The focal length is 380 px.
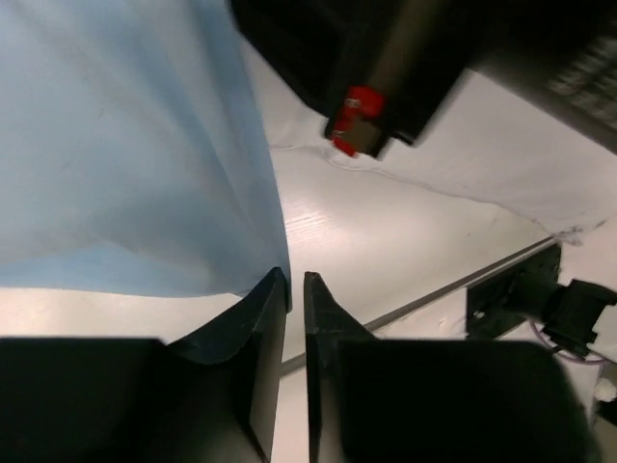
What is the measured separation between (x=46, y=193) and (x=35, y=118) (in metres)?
0.050

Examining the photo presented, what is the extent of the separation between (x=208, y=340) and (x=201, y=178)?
0.232 meters

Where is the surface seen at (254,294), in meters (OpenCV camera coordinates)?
(-0.016, 0.017, 0.110)

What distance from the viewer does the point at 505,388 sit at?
0.031 metres

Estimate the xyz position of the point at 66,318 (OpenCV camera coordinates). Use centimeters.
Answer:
(-18.9, 6.4, 28.9)

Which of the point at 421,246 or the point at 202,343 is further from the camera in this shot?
the point at 421,246

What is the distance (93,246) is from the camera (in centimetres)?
28.3

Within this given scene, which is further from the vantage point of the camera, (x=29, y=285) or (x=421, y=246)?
(x=421, y=246)

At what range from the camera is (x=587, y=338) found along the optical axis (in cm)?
42.6

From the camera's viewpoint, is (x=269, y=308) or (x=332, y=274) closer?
(x=269, y=308)

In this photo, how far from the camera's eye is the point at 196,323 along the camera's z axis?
34.0 cm

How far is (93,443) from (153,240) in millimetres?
285

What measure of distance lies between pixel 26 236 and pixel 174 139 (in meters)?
0.122

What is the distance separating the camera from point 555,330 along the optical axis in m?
0.463

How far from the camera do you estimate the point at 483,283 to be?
50.6 centimetres

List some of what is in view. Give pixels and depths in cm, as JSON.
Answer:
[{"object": "blue hem", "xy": [125, 146], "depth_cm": 26.4}]

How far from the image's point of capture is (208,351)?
68mm

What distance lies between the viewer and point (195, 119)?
27.5 cm
